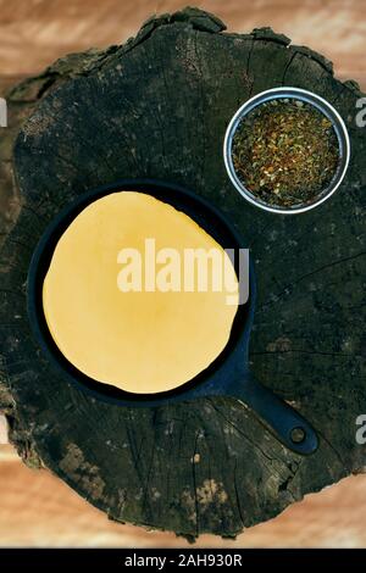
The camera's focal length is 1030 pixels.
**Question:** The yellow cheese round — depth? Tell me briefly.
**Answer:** From the viewpoint of this photo, the yellow cheese round is 0.695 m away.

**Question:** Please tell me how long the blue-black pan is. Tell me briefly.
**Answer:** In the real world, the longest dimension of the blue-black pan is about 0.235 m.

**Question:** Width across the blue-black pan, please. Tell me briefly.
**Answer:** The blue-black pan measures 0.141 m across.

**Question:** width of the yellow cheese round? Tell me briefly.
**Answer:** Side to side, the width of the yellow cheese round is about 0.135 m.

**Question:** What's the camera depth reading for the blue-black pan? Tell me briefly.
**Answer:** Looking through the camera, the blue-black pan is about 0.697 m away.

